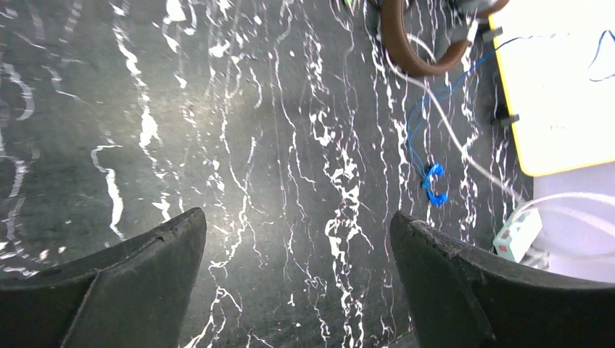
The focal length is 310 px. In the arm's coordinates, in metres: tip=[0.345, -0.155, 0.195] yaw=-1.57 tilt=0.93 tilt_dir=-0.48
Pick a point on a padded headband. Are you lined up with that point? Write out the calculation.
Padded headband: at (415, 67)
Going straight down, the gripper lands at: (197, 181)
Offset right in the image ≈ 0.272 m
Offset up in the image ≈ 0.140 m
Image right, in the arm's axes = (cos(yaw), sin(yaw)) = (cos(-1.57), sin(-1.57)) = (0.001, -1.000)
Image up, in the arm's axes = (-sin(yaw), cos(yaw)) = (1.000, 0.001)
Move = offset right × image right + offset up × image up = 0.272 × (0.001, -1.000) + 0.140 × (1.000, 0.001) = (0.140, -0.272) m
Target = tip + move = (0.345, -0.155) + (0.140, -0.272) = (0.485, -0.427) m
Distance to move = √(0.140² + (-0.272)²) = 0.306 m
Lined up (within 0.02 m)? 0.306 ≥ 0.02, so no
